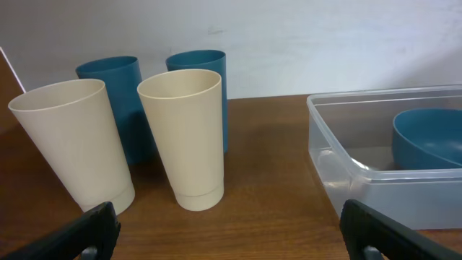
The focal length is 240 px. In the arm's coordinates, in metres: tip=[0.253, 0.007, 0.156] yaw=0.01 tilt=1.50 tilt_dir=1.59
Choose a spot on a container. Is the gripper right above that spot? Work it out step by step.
Container: pixel (416, 196)
Going straight down, the gripper lands: below the picture
Error right in the picture: about 0.172 m
Error up in the picture: about 0.098 m
Picture right, in the arm's axes = (cos(yaw), sin(yaw)) = (cos(0.01), sin(0.01)) = (1.000, 0.010)
Picture up, in the arm's axes = (-sin(yaw), cos(yaw)) = (-0.010, 1.000)
Move = error right * picture right + error up * picture up = 0.172 * (1.000, 0.010) + 0.098 * (-0.010, 1.000) = (0.171, 0.100) m
Goal = tip + move = (0.253, 0.007) + (0.171, 0.100) = (0.424, 0.107) m
Distance to move = sqrt(0.171^2 + 0.100^2) = 0.198 m
Lined up (within 0.02 m)? 0.198 >= 0.02, so no
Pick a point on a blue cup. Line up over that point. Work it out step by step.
Blue cup: pixel (116, 69)
Going straight down, the gripper lands: below the picture
Error right in the picture: about -0.162 m
Error up in the picture: about 0.256 m
Picture right, in the arm's axes = (cos(yaw), sin(yaw)) = (cos(0.01), sin(0.01)) = (1.000, 0.010)
Picture up, in the arm's axes = (-sin(yaw), cos(yaw)) = (-0.010, 1.000)
Move = error right * picture right + error up * picture up = -0.162 * (1.000, 0.010) + 0.256 * (-0.010, 1.000) = (-0.165, 0.254) m
Goal = tip + move = (0.253, 0.007) + (-0.165, 0.254) = (0.088, 0.261) m
Distance to move = sqrt((-0.165)^2 + 0.254^2) = 0.303 m
Lined up already (within 0.02 m)? 0.303 >= 0.02, so no
